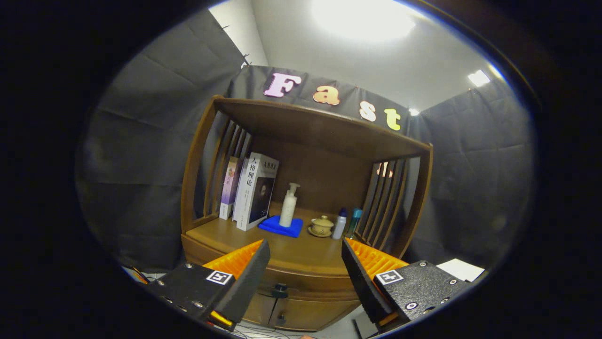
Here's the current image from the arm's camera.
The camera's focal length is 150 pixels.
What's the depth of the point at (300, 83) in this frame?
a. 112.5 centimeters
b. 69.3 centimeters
a
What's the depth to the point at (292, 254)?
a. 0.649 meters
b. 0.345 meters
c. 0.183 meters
b
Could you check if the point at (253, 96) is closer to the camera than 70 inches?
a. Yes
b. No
a
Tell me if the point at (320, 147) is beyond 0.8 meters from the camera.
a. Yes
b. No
b
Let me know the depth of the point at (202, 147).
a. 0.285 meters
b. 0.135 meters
a
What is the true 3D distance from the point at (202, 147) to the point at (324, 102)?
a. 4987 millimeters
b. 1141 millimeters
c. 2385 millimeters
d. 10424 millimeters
b
